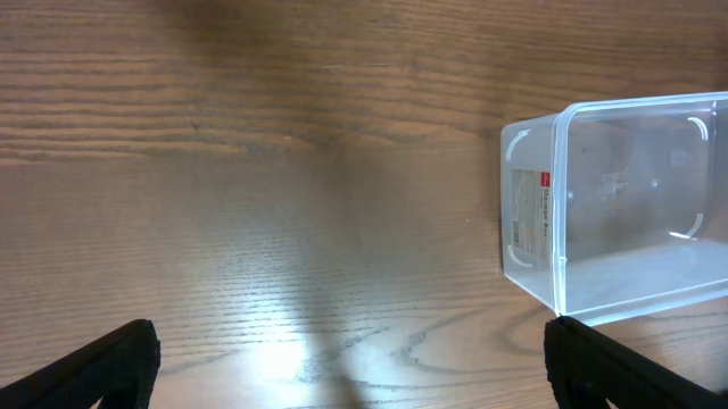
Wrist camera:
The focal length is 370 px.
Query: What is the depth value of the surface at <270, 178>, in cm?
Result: 32.6cm
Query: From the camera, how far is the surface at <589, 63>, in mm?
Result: 388mm
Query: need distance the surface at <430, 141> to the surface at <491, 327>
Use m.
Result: 0.216m
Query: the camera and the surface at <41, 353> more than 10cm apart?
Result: Yes
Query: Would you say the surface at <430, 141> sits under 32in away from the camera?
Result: Yes
